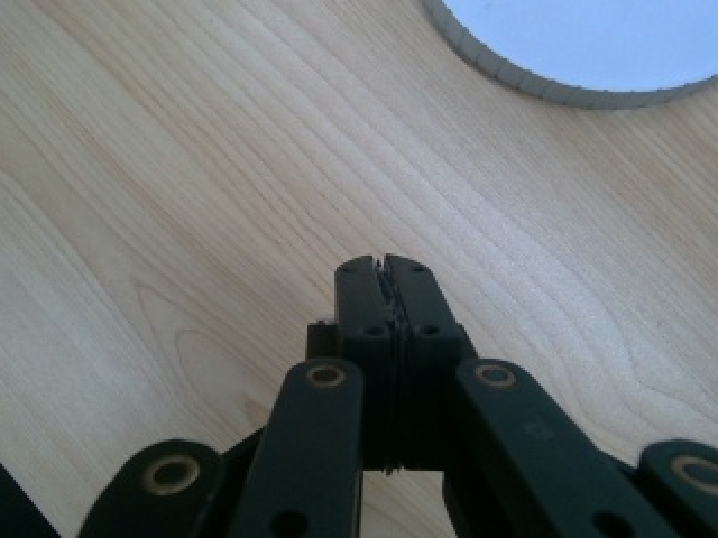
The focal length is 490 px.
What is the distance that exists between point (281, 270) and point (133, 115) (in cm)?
9.8

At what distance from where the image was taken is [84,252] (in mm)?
212

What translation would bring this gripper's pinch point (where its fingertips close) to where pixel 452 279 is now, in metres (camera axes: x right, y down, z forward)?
(0.034, -0.002, 0.091)

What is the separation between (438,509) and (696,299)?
5.25 inches

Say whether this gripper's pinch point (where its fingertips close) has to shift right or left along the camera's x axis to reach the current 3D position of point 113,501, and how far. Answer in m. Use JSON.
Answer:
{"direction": "left", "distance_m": 0.029}

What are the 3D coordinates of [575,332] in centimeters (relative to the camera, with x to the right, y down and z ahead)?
(8.7, 2.6, 20.0)

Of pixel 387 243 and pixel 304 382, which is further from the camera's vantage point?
pixel 387 243

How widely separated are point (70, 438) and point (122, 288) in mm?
70

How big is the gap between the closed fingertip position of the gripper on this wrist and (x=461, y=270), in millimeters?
99

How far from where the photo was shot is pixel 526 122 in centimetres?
20.6

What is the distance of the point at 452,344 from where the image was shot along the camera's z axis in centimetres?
8.2

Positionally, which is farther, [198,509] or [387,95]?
[387,95]

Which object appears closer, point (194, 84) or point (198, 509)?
point (198, 509)

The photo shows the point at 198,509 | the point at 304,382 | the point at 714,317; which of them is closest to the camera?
the point at 198,509

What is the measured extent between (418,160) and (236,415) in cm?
13.3

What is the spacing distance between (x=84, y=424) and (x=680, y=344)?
25.1 cm

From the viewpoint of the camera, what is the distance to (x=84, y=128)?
0.707 feet

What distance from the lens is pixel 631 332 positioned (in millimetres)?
199

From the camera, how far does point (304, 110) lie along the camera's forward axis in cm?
21.1

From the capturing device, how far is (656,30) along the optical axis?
0.638ft

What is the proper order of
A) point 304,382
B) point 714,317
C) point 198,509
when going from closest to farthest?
point 198,509
point 304,382
point 714,317

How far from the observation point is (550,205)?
0.203 metres

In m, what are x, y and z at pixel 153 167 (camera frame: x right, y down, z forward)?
(-0.091, -0.045, 0.213)

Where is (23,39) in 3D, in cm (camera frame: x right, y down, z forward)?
(-15.7, -10.8, 22.0)

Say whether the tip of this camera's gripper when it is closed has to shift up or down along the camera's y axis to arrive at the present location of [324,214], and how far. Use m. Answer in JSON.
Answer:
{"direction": "up", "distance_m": 0.030}

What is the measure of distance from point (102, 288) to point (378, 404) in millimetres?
174

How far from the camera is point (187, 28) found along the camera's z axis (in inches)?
8.49
